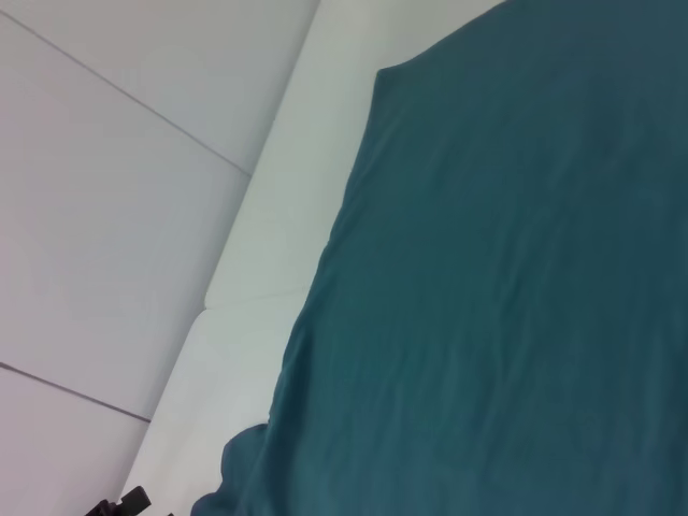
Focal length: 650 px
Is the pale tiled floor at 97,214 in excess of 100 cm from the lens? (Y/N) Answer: N.
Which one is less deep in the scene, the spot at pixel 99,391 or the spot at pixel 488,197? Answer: The spot at pixel 488,197.
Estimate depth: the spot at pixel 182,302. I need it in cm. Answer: ~90.3 cm.
